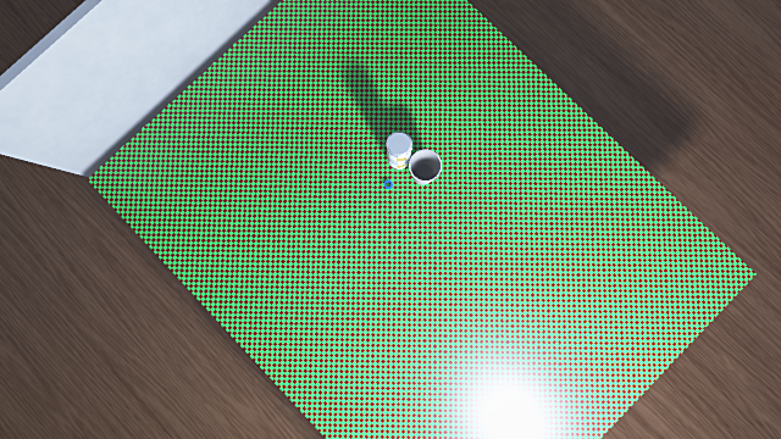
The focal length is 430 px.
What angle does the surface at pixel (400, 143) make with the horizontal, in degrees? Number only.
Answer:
0
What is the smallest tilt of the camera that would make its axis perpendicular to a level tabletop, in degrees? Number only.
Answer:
5
